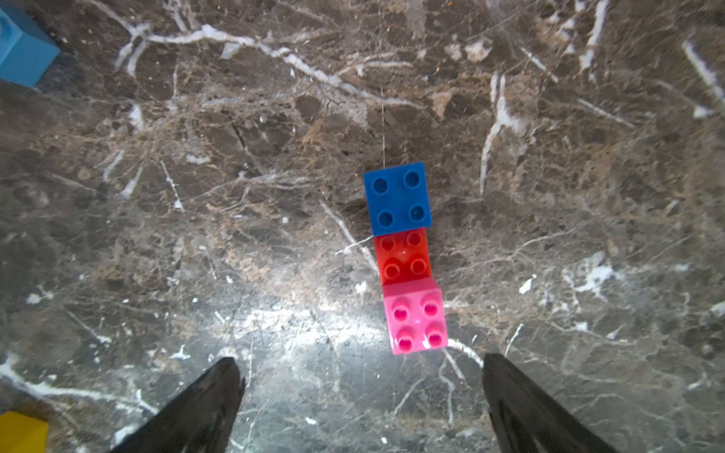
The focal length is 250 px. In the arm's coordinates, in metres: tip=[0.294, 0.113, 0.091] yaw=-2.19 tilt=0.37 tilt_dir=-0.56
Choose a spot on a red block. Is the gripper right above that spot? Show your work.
Red block: pixel (404, 255)
Spot straight below the gripper: (365, 290)
Gap right in the picture ≈ 0.024 m
Gap up in the picture ≈ 0.027 m
Picture right, in the arm's axes = (cos(yaw), sin(yaw)) = (cos(-2.19), sin(-2.19)) = (-0.580, -0.814)
Picture up, in the arm's axes = (-sin(yaw), cos(yaw)) = (0.814, -0.580)
Move = gap right · picture right + gap up · picture up = 0.024 · (-0.580, -0.814) + 0.027 · (0.814, -0.580) = (0.008, -0.035) m
Goal = tip + move = (0.294, 0.113) + (0.008, -0.035) = (0.302, 0.078) m
Length of the move = √(0.008² + (-0.035)²) = 0.036 m
Lined up (within 0.02 m)? 0.036 ≥ 0.02, so no
